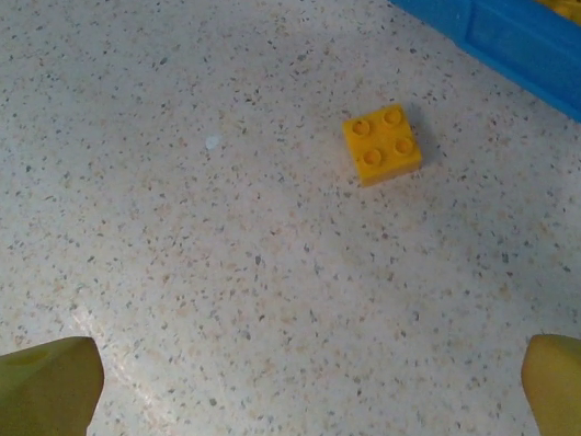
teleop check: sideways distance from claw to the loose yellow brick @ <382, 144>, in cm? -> right 3.6
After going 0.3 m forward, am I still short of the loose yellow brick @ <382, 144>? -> nope
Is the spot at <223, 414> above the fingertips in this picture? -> nope
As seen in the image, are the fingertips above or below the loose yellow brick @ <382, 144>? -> below
